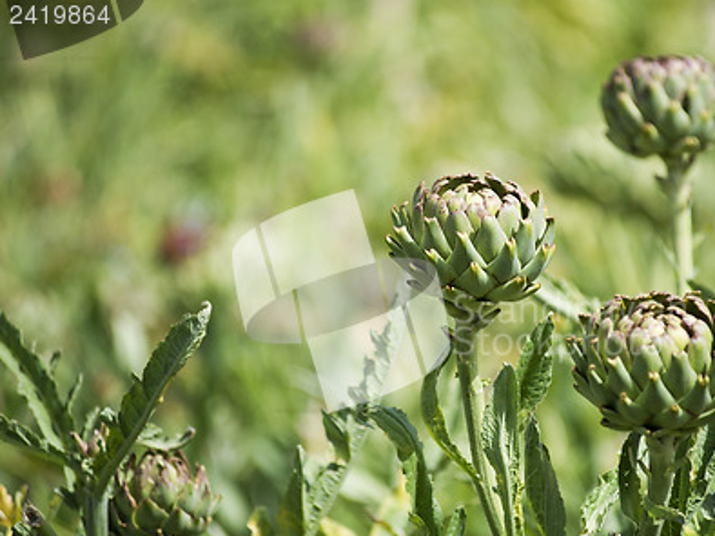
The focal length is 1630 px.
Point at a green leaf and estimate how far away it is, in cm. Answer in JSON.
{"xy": [149, 393], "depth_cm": 91.9}
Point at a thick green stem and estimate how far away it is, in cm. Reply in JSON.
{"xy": [476, 449], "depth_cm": 93.9}
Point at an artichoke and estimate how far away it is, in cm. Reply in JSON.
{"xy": [659, 362], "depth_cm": 87.9}
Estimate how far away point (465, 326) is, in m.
0.954
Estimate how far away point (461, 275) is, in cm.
93.1
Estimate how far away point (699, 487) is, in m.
0.920
